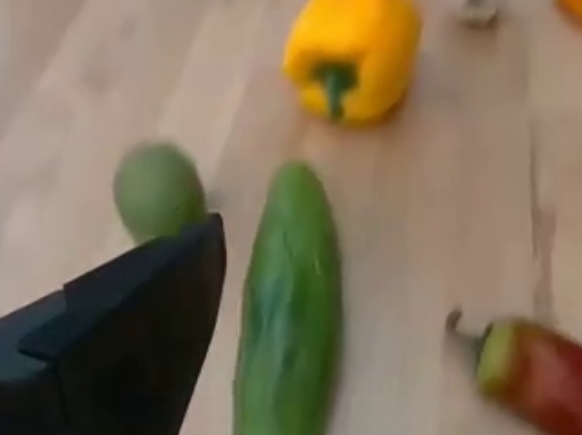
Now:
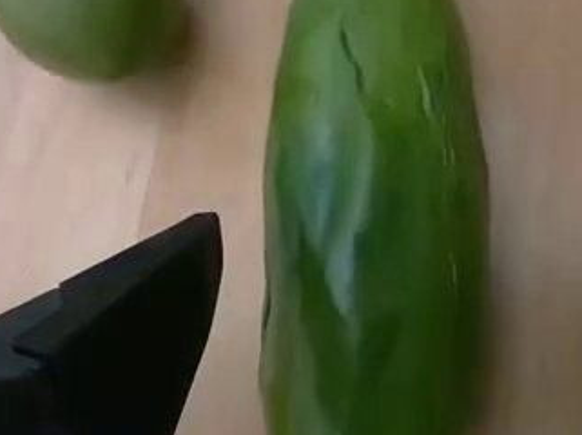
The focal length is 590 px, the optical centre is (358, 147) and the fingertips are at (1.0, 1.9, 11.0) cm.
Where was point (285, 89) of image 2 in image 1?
[256, 257]
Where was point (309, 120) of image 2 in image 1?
[266, 270]
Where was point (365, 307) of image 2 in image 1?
[284, 344]
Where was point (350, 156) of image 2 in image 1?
[283, 286]
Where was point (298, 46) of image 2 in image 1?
[264, 238]
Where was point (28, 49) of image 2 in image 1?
[133, 229]
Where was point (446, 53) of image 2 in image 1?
[327, 247]
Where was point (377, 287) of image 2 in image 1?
[290, 335]
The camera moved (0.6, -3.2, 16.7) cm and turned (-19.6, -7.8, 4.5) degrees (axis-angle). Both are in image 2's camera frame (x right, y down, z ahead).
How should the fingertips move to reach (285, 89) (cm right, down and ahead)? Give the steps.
Same point in image 1: (256, 257)
Lens distortion: small
Corrected for the turn = (256, 257) rotated by (19.6, 7.8, -4.5) degrees = (339, 57)
Parallax in x = 339 − 285 = 54 px
Pixels from centre = 339 − 358 = -19 px
Depth = (focal length × move right − pixels from centre × move ahead) ÷ parallax = (590 × 0.6 − (-19) × 16.7) ÷ 54 = (354 − (-317.3)) ÷ 54 = 671.3 ÷ 54 = 12.4 cm
Right of the camera = (x − centre x) × depth ÷ focal length = (285 − 358) × 12.4 ÷ 590 = -1.5 cm
Down from the camera = (y − centre y) × depth ÷ focal length = (89 − 147) × 12.4 ÷ 590 = -1.2 cm
Offset = (right, down, depth) − fingertips = (-1.5, -1.2, 12.4) − (1.0, 1.9, 11.0) = (-2.5, -3.1, 1.4) cm
Between the fingers? no
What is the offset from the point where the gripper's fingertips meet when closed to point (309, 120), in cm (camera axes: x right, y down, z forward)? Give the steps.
Same point in image 1: (266, 270)
Lens distortion: small
Corrected for the turn = (266, 270) rotated by (19.6, 7.8, -4.5) degrees = (350, 69)
Parallax in y = 69 − 120 = -51 px
Pixels from centre = 69 − 147 = -78 px
Depth = (focal length × move down − pixels from centre × move ahead) ÷ parallax = (590 × (-3.2) − (-78) × 16.7) ÷ (-51) = (-1888 − (-1302.6)) ÷ (-51) = -585.4 ÷ (-51) = 11.5 cm
Right of the camera = (x − centre x) × depth ÷ focal length = (309 − 358) × 11.5 ÷ 590 = -1.0 cm
Down from the camera = (y − centre y) × depth ÷ focal length = (120 − 147) × 11.5 ÷ 590 = -0.5 cm
Offset = (right, down, depth) − fingertips = (-1.0, -0.5, 11.5) − (1.0, 1.9, 11.0) = (-2.0, -2.4, 0.5) cm
Between the fingers? no
